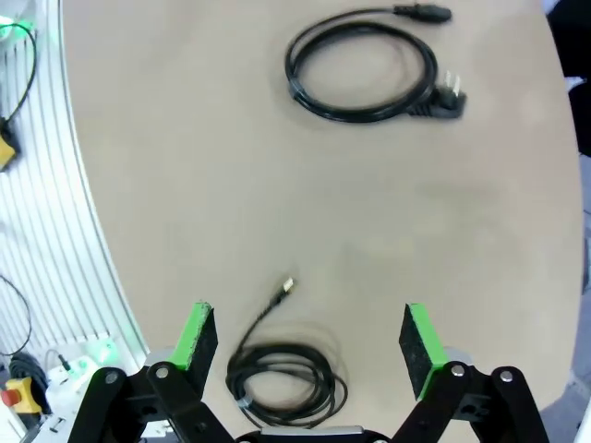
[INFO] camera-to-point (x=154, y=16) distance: 28.4 cm
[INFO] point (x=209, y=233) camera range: 33.3 cm
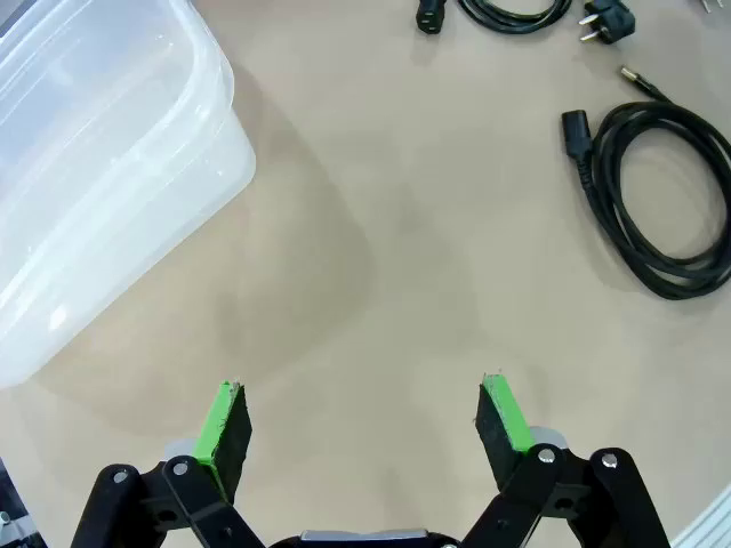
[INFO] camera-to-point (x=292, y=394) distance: 24.4 cm
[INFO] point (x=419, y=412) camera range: 23.5 cm
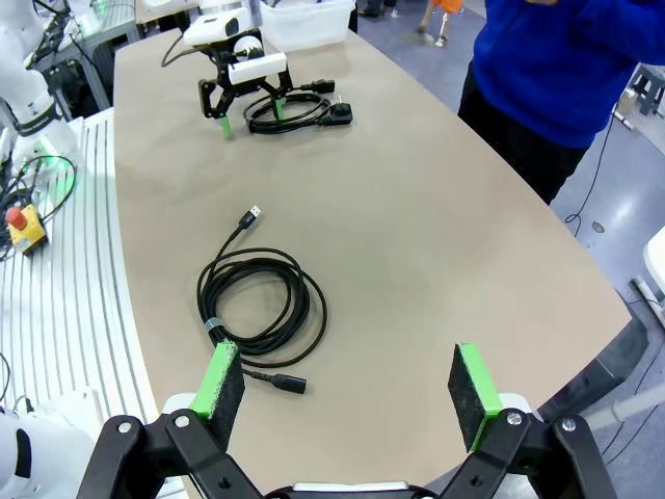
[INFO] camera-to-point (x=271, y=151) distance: 56.8 cm
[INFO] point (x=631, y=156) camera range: 203.2 cm
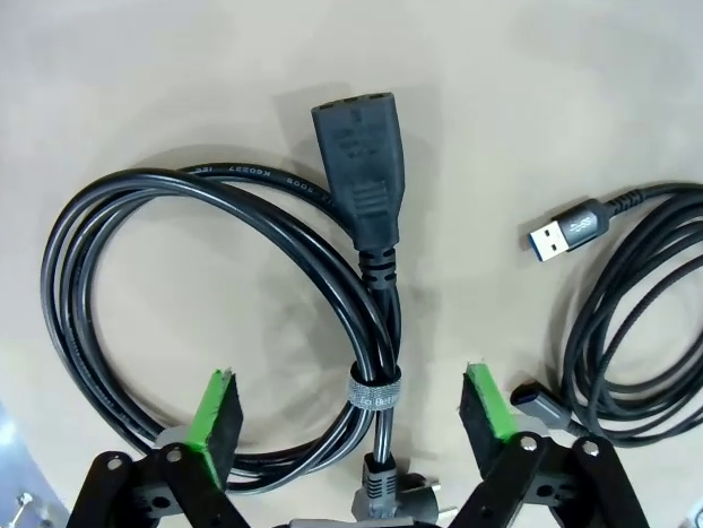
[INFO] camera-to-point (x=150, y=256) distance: 14.3 cm
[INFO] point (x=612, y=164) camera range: 13.7 cm
